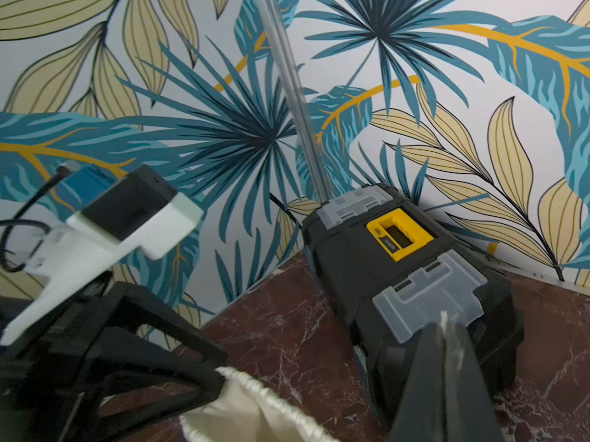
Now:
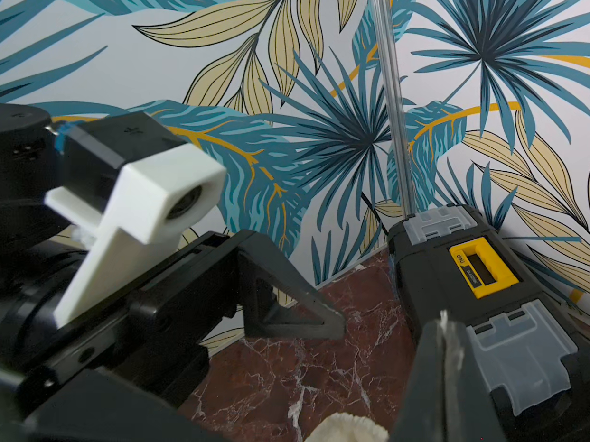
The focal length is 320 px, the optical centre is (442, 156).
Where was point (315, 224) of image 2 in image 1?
[218, 235]
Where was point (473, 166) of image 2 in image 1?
[385, 146]
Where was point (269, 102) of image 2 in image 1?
[134, 103]
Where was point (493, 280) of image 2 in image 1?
[410, 242]
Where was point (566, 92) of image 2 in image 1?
[457, 60]
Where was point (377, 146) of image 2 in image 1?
[281, 142]
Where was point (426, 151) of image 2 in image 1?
[336, 139]
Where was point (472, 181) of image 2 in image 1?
[386, 162]
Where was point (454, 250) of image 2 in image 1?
[371, 225]
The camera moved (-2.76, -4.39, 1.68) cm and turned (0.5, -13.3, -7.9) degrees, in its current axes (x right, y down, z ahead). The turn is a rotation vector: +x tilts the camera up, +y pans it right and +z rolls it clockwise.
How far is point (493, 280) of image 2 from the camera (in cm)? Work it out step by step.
In image 1: (410, 242)
Lens distortion: small, but non-square pixels can throw off triangulation
Estimated depth ≈ 48.6 cm
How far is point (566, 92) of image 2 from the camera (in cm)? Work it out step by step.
In image 1: (457, 60)
Lens distortion: small, but non-square pixels can throw off triangulation
Estimated depth ≈ 55.4 cm
